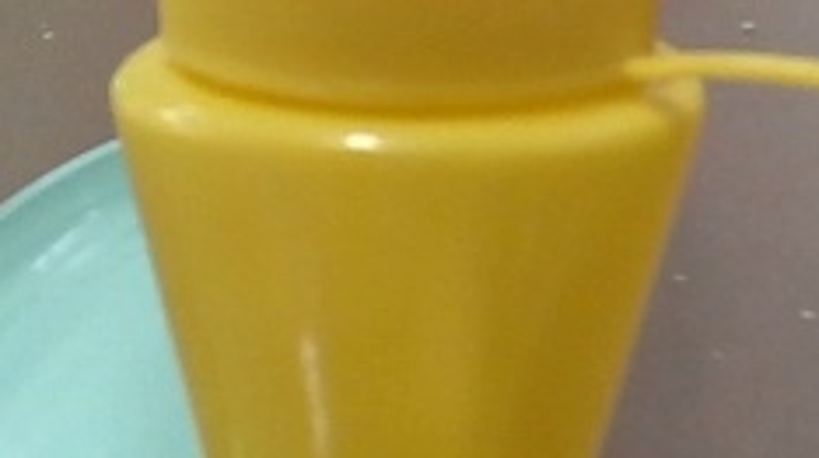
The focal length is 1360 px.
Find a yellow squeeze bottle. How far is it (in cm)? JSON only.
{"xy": [404, 162], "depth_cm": 8.1}
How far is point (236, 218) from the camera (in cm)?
8.3
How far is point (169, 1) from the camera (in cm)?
8.8
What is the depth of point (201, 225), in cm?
8.5
